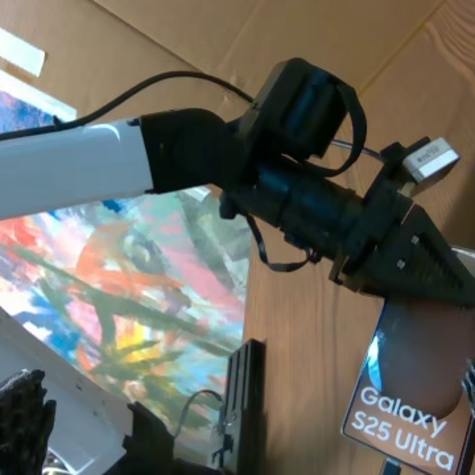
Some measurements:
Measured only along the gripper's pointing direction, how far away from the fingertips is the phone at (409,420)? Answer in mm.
141mm
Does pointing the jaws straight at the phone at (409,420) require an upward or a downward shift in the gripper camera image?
Down
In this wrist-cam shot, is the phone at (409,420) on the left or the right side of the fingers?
Right
